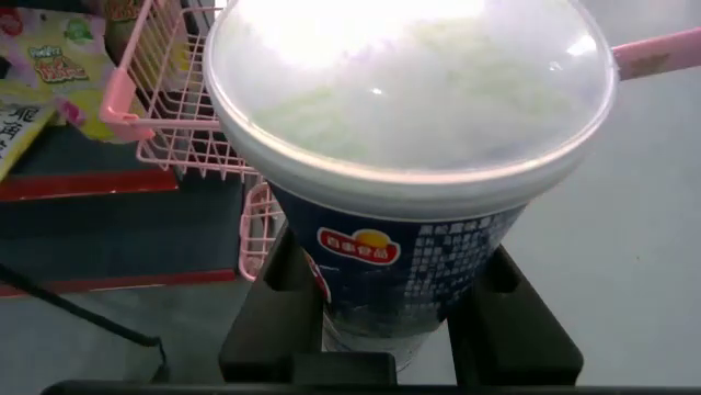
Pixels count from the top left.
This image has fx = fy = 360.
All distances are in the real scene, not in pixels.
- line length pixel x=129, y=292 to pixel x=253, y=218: 0.41m
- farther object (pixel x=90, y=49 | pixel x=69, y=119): pixel x=69, y=119
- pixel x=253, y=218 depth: 1.00m
